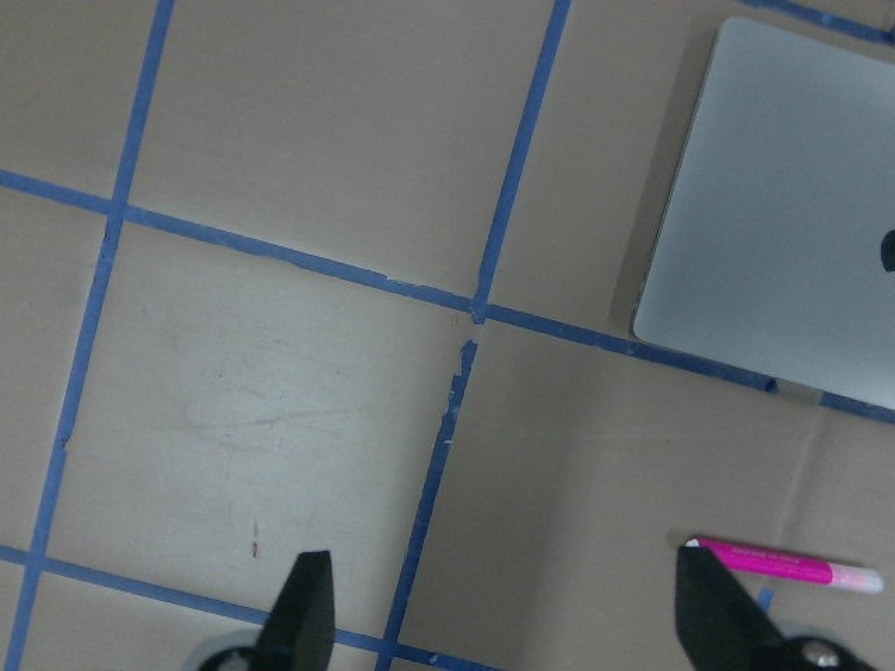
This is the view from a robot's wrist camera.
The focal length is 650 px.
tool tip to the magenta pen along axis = 260 mm
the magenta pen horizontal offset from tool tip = right: 179 mm
